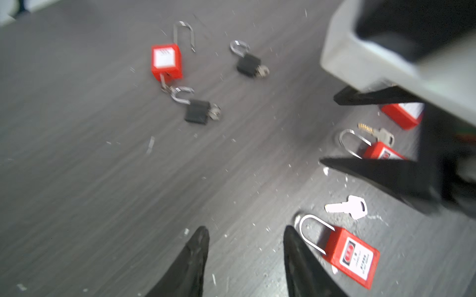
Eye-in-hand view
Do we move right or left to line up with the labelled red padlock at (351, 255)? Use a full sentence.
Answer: For alignment with the labelled red padlock at (351, 255), the direction of travel is right.
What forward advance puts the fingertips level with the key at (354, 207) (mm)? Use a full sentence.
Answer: The forward distance from the fingertips along the gripper's pointing direction to the key at (354, 207) is 92 mm.
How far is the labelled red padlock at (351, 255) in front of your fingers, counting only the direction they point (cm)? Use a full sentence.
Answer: Ignoring sideways offset, the labelled red padlock at (351, 255) is ahead of the fingertips along the approach axis by 5 cm.
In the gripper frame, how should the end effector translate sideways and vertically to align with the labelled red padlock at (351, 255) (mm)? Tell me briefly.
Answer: The gripper should go 117 mm right and 96 mm down.
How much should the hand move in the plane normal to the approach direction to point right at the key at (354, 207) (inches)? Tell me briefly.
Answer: The gripper should go 6 in right and 3 in down.
